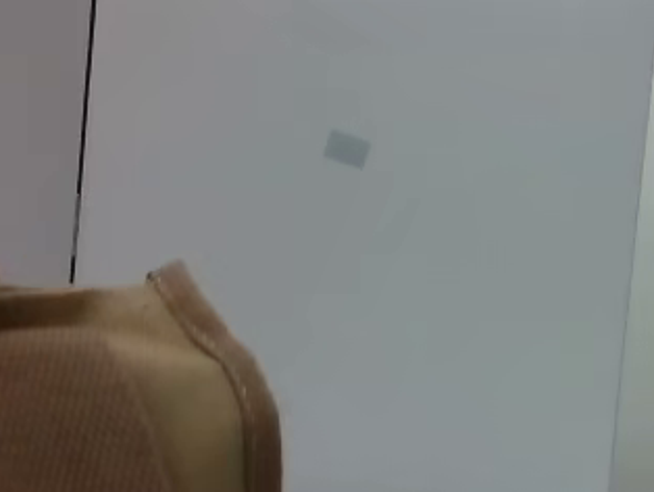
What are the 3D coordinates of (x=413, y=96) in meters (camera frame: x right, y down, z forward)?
(0.061, -0.105, 0.895)

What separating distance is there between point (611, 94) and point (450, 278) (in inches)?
6.68

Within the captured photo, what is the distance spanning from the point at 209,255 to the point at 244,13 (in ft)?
0.577

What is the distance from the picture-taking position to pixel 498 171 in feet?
2.908

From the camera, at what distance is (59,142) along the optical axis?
0.919 metres

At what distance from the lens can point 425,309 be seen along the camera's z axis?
90.7 cm

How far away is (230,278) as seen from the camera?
36.90 inches

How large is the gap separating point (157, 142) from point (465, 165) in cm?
22.7

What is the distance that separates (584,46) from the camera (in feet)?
2.840

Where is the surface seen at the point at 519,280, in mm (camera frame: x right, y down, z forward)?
(136, 24, 890)

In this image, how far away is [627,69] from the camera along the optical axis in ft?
2.824

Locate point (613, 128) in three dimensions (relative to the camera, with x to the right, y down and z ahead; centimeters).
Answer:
(19.7, -8.1, 86.6)

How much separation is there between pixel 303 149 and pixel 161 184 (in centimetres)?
10.9

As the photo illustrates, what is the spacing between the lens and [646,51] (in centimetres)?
85.7

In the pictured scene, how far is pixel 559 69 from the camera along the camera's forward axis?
2.857 ft

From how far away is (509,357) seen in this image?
896 mm

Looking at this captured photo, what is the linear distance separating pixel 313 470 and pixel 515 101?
30.7 cm

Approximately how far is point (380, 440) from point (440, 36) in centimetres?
29.4
